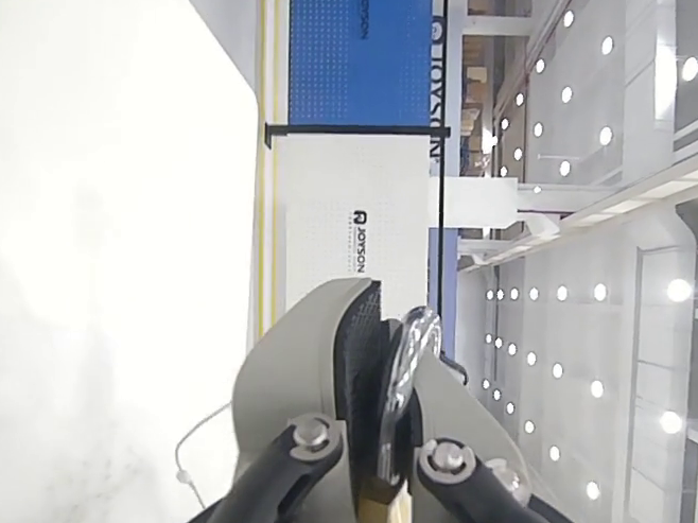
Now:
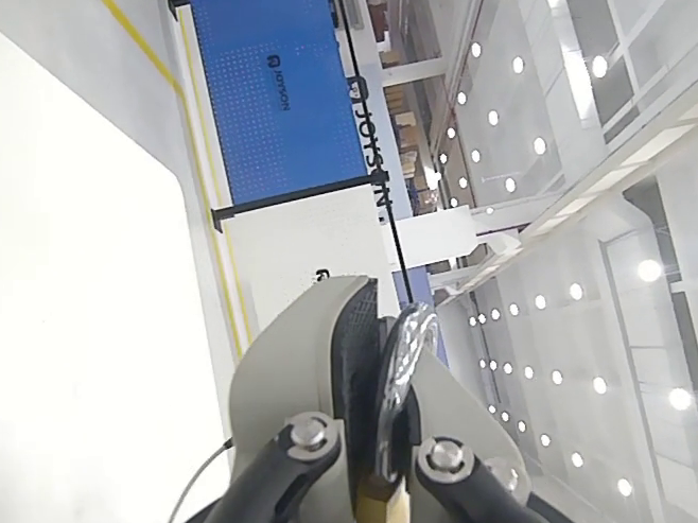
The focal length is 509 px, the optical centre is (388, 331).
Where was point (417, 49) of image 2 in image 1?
[508, 2]
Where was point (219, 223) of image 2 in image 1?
[270, 138]
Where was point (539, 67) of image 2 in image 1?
[628, 53]
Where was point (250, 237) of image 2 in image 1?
[298, 160]
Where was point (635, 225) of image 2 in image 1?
[679, 241]
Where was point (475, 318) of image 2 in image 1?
[493, 293]
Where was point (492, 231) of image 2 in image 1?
[534, 211]
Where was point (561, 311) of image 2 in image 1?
[580, 307]
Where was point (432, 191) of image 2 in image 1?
[484, 155]
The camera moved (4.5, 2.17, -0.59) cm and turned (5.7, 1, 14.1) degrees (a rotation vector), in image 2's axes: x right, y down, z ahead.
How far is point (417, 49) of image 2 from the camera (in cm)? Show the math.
Same point in image 1: (508, 2)
Lens distortion: too large to triangulate
Depth by eye ≈ 712.5 cm
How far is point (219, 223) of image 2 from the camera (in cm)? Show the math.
Same point in image 1: (270, 138)
Lens distortion: small
With the camera's turn undone = (270, 138) rotated by (-5.7, -1, -14.1) degrees = (228, 227)
Shift in x = 228 − 219 = 9 px, too small to triangulate
Depth by eye ≈ 327.8 cm
